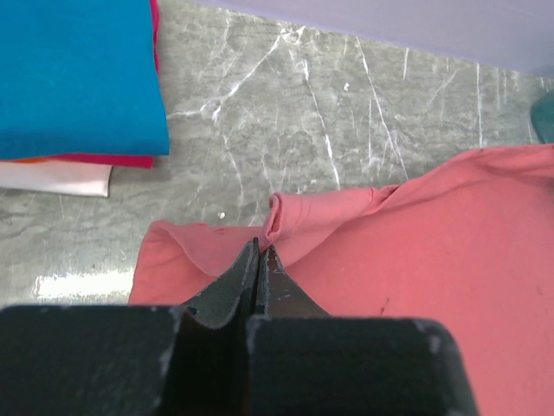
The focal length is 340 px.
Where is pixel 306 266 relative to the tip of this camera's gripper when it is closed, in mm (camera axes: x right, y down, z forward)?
(39, 43, 218)

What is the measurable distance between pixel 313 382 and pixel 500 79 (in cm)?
72.1

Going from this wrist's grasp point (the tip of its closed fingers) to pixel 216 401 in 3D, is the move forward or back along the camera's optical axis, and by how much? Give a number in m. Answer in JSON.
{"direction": "back", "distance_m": 0.090}

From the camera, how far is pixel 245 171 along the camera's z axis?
0.380 meters

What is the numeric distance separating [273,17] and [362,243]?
320mm

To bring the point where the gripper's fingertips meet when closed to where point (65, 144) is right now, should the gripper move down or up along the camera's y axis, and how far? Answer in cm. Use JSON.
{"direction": "up", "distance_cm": 6.7}

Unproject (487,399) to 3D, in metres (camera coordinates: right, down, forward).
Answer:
(0.258, 0.230, 0.408)

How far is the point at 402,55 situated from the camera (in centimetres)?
51.8

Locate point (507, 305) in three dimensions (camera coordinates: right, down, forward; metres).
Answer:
(0.316, 0.130, 0.456)

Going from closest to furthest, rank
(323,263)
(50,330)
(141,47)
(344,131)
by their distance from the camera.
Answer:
1. (50,330)
2. (141,47)
3. (323,263)
4. (344,131)

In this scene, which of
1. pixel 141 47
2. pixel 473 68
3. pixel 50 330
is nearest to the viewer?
pixel 50 330

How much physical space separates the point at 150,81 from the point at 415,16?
39.6cm

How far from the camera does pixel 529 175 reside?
0.529 m

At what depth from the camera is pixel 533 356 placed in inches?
17.65

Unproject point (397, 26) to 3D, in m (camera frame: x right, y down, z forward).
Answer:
(0.178, -0.268, 0.489)

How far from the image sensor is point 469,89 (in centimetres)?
54.9

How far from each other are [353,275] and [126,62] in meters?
0.308

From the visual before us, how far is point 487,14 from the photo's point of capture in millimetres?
480

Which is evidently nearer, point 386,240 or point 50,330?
point 50,330

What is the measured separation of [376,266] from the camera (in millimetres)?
403

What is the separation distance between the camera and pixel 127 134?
0.875 feet

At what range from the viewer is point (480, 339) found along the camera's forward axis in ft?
1.404

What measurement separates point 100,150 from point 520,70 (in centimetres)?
71.0

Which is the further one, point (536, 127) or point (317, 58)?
point (536, 127)

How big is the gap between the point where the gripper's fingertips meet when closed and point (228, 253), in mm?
167

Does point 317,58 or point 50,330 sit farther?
point 317,58

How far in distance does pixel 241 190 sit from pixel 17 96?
20.7 centimetres
